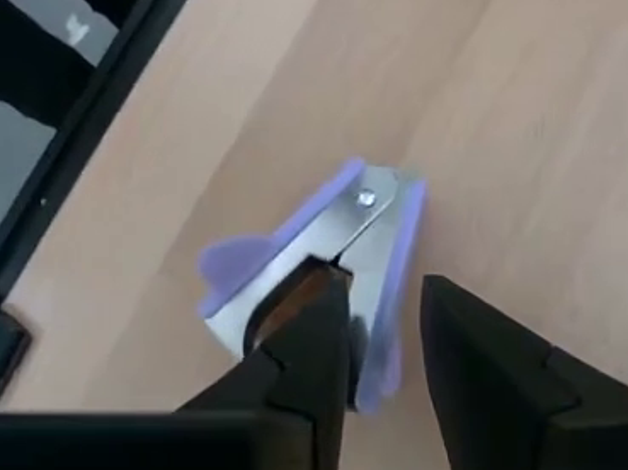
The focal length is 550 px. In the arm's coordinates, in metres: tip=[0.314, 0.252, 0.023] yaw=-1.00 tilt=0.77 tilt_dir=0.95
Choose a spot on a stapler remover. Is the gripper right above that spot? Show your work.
Stapler remover: at (393, 259)
Spot straight below the gripper: (392, 304)
Gap right in the picture ~ -0.001 m
Gap up in the picture ~ 0.010 m
Picture right, in the arm's axes = (cos(yaw), sin(yaw)) = (cos(-1.00), sin(-1.00)) = (0.540, -0.841)
Picture up, in the arm's axes = (-sin(yaw), cos(yaw)) = (0.841, 0.540)
Move = gap right * picture right + gap up * picture up = -0.001 * (0.540, -0.841) + 0.010 * (0.841, 0.540) = (0.008, 0.006) m
Target = tip + move = (0.314, 0.252) + (0.008, 0.006) = (0.322, 0.258) m
Length of the move = sqrt(0.008**2 + 0.006**2) = 0.010 m
Lined up (within 0.02 m)? 0.010 < 0.02, so yes
